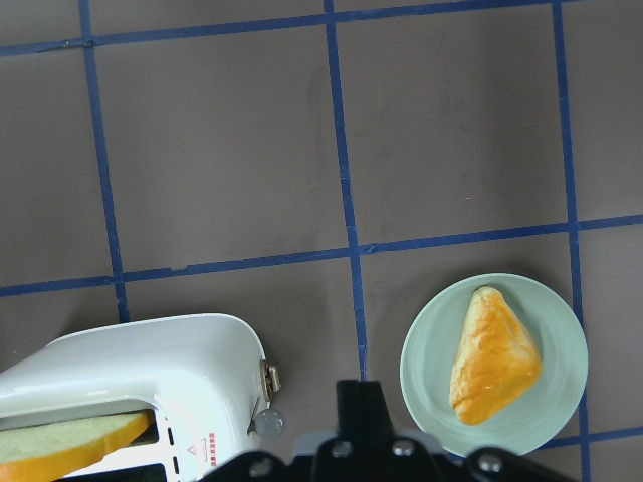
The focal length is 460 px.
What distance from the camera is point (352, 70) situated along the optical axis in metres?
0.480

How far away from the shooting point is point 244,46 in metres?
0.472

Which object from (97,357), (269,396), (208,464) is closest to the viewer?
(208,464)

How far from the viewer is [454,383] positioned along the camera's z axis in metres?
0.483

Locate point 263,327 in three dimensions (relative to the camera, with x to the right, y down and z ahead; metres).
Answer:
(-0.068, 0.096, 0.495)

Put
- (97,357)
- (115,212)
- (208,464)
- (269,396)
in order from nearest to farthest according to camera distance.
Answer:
1. (208,464)
2. (97,357)
3. (269,396)
4. (115,212)

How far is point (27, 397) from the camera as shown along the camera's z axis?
32.4 cm

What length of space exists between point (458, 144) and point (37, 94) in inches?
17.06

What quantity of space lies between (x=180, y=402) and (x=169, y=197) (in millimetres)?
227

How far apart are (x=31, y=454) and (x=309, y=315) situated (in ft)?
0.924

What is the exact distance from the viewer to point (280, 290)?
0.493 meters

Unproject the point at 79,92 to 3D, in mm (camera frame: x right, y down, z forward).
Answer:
(-249, -146, 466)

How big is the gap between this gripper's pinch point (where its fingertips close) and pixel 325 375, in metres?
0.354

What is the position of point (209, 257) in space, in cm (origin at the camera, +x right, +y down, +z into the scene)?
(-12.3, 2.1, 48.6)

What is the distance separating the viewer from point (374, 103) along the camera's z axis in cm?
48.4

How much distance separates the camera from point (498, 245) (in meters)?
0.503

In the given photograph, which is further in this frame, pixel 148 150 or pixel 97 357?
pixel 148 150

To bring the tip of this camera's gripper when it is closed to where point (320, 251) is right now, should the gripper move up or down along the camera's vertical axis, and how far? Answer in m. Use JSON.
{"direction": "up", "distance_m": 0.046}

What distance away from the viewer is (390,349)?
50.4cm

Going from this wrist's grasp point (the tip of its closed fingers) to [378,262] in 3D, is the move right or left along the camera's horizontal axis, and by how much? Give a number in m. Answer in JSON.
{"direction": "right", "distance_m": 0.044}

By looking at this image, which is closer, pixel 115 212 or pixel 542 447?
pixel 115 212

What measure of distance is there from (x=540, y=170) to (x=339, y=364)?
0.301m

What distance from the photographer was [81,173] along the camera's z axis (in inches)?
18.59

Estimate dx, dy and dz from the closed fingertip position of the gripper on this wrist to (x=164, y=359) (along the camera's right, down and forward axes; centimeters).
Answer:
(-13.2, 3.1, 18.6)

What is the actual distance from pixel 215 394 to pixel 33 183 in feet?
1.007

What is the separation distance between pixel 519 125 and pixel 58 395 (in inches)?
19.18

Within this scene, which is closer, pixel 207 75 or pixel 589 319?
pixel 207 75
